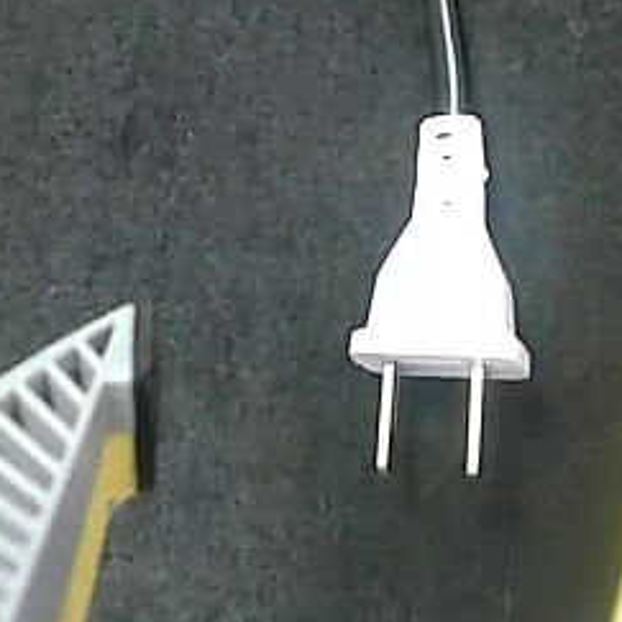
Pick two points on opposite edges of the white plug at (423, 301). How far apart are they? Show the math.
Physical size ≈ 2.0 cm
Edges: (370, 313), (508, 284)
Size in pixels = √((508 - 370)² + (313 - 284)²) = 141 px
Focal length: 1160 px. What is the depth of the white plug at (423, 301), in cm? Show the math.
Distance = focal length · physical size / size in pixels = 1160 · 2.0 / 141 = 16.5 cm
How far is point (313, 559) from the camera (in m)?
0.171
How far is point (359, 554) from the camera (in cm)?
17.1
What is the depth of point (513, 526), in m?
0.170
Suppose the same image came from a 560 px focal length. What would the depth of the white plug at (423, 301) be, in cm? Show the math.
Distance = focal length · physical size / size in pixels = 560 · 2.0 / 141 = 7.9 cm
